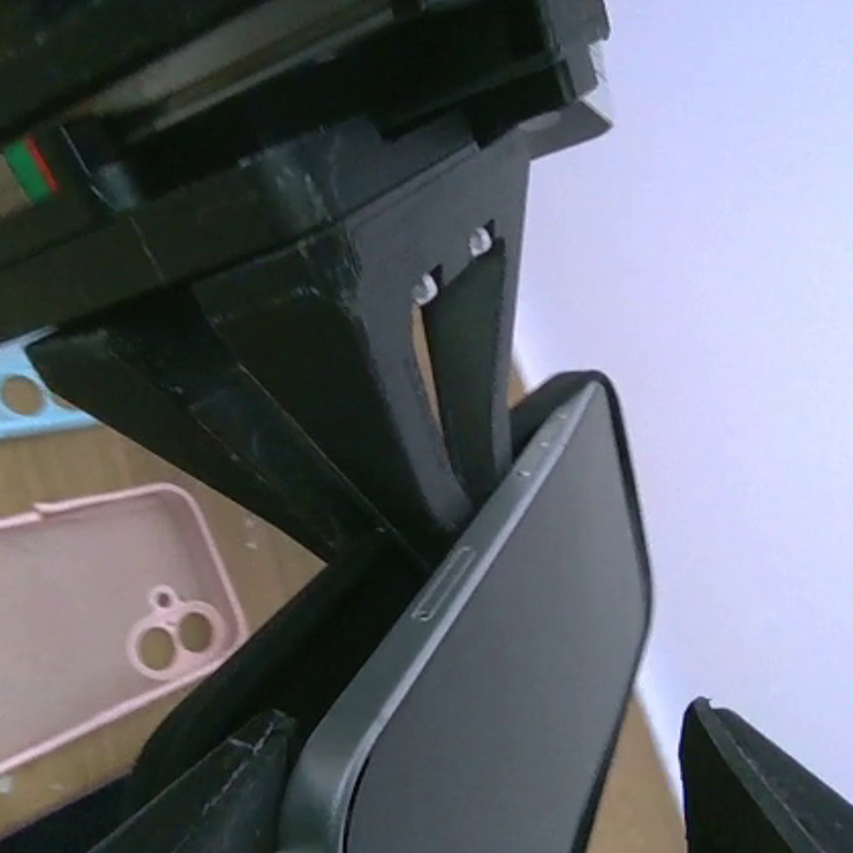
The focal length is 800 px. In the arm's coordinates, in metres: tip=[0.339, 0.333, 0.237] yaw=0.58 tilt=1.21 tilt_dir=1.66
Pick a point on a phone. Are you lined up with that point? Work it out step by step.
Phone: pixel (500, 703)
Spot straight below the gripper: (457, 761)
Gap right in the image ≈ 0.013 m
Gap up in the image ≈ 0.011 m
Image right, in the arm's axes = (cos(yaw), sin(yaw)) = (cos(0.58), sin(0.58)) = (0.836, 0.548)
Image up, in the arm's axes = (-sin(yaw), cos(yaw)) = (-0.548, 0.836)
Move = gap right × image right + gap up × image up = 0.013 × (0.836, 0.548) + 0.011 × (-0.548, 0.836) = (0.005, 0.016) m
Goal = tip + move = (0.339, 0.333) + (0.005, 0.016) = (0.344, 0.349) m
Distance to move = √(0.005² + 0.016²) = 0.017 m
Lined up (within 0.02 m)? 0.017 < 0.02, so yes
